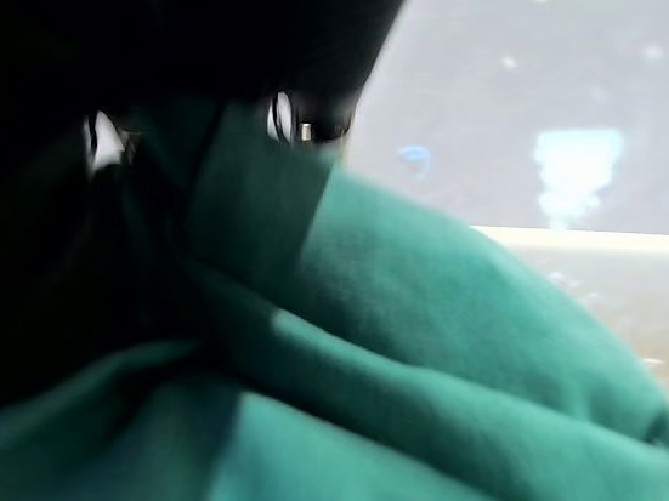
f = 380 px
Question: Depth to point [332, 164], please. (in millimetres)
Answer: roughly 65 mm

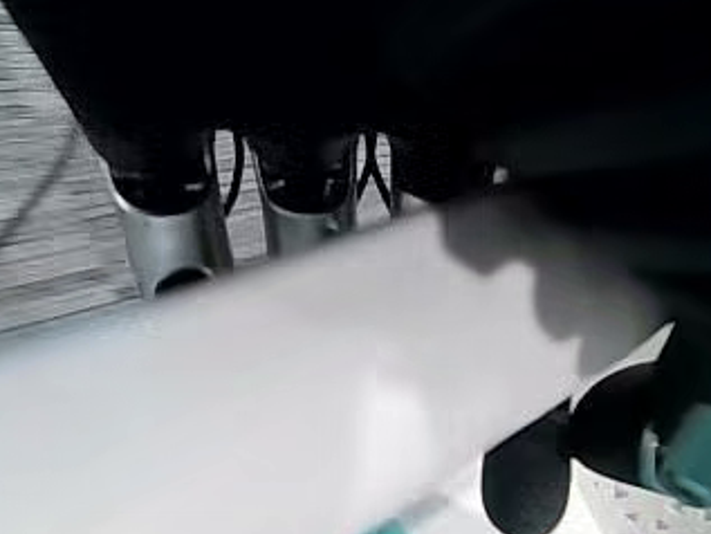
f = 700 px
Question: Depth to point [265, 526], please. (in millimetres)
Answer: roughly 65 mm

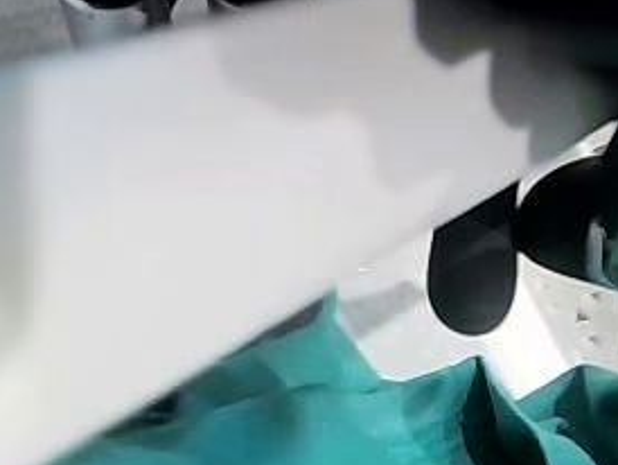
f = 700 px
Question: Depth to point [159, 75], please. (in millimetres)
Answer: roughly 64 mm

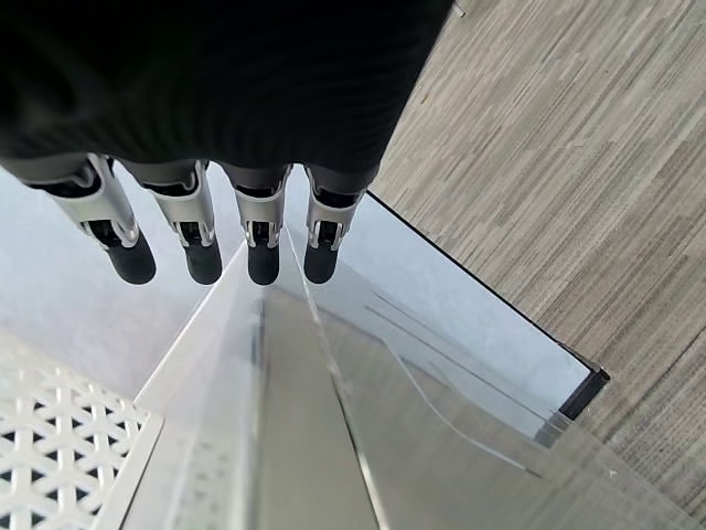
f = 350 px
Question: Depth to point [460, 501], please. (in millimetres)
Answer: roughly 121 mm

